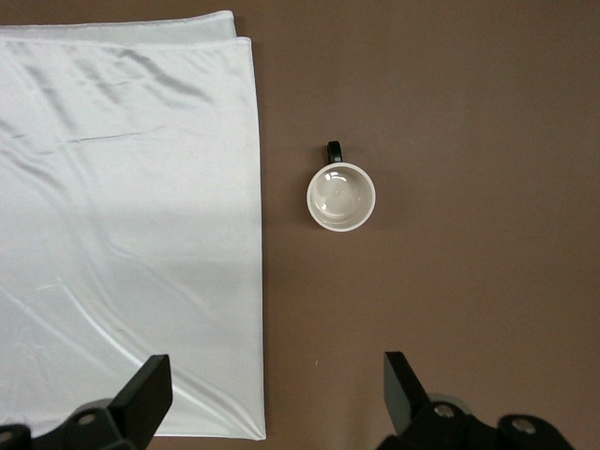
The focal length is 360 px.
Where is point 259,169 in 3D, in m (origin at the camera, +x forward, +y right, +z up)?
(0.579, -0.068, 0.091)

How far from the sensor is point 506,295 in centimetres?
60.5

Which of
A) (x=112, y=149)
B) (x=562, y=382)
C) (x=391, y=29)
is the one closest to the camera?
(x=391, y=29)

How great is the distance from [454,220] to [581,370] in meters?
0.354

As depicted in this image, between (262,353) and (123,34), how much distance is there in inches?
22.12

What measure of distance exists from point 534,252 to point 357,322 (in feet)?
1.028

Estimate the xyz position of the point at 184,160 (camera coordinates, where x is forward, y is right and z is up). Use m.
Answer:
(0.580, -0.189, 0.105)

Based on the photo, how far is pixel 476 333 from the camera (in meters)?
0.617

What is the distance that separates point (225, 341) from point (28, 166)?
0.434 metres

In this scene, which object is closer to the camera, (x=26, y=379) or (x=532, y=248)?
(x=532, y=248)

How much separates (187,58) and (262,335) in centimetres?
46.3

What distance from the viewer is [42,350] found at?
2.095ft

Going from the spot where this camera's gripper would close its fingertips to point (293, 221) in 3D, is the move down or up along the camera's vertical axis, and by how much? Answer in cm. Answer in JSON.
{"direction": "up", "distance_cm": 6.8}

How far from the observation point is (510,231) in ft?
1.926

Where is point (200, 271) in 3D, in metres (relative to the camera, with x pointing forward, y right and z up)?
(0.609, -0.171, -0.076)

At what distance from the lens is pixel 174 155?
57.8cm

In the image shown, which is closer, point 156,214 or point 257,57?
point 257,57

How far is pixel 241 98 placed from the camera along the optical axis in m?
0.560

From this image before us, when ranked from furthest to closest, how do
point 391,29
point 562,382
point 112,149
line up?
1. point 562,382
2. point 112,149
3. point 391,29

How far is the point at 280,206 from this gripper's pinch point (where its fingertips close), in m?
0.437

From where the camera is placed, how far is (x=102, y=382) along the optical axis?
0.646 m

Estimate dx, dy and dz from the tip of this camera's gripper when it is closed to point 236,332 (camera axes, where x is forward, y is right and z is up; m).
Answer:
(0.461, -0.102, -0.123)

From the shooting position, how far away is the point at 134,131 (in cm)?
57.3

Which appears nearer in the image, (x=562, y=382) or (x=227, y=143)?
(x=227, y=143)

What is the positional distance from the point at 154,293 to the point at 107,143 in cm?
25.8

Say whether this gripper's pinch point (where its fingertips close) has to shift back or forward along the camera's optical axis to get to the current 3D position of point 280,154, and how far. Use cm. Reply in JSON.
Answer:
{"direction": "forward", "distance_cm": 41.4}

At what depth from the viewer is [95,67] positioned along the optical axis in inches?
21.96
